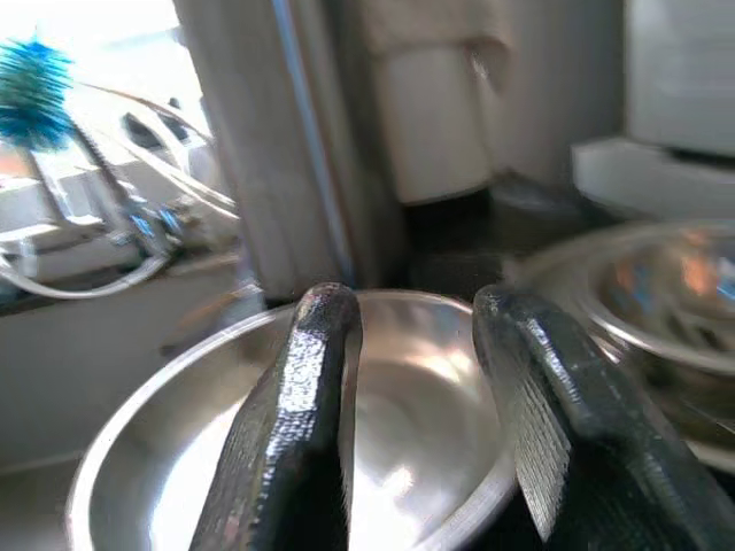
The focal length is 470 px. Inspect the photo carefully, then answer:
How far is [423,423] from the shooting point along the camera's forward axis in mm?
211

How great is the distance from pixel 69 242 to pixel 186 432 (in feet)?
1.358

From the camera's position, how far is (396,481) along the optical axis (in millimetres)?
191

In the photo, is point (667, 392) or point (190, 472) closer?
point (667, 392)

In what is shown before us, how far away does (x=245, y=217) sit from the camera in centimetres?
34.9

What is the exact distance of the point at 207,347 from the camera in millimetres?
267

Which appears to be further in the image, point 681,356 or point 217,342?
point 217,342

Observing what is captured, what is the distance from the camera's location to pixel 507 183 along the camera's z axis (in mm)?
544

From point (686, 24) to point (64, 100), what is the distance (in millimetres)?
504

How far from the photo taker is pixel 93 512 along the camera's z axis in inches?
6.72

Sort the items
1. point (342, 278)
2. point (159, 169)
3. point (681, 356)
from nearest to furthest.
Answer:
point (681, 356) < point (342, 278) < point (159, 169)

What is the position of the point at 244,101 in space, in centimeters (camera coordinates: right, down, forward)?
(-7.8, -11.3, 30.4)

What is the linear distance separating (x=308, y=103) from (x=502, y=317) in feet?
0.835

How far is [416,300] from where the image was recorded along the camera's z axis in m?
0.242

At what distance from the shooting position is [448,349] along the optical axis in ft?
0.735

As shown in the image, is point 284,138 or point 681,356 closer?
point 681,356

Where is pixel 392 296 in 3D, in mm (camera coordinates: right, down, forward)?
(16, 14, 252)

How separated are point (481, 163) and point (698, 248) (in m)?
0.264

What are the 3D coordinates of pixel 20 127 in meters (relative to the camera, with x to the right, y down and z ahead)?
(-0.275, -0.116, 0.370)

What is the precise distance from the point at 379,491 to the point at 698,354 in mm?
129

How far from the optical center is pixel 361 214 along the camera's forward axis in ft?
1.091

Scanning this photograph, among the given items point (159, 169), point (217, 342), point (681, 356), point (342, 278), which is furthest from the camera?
point (159, 169)

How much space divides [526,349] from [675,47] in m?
0.430
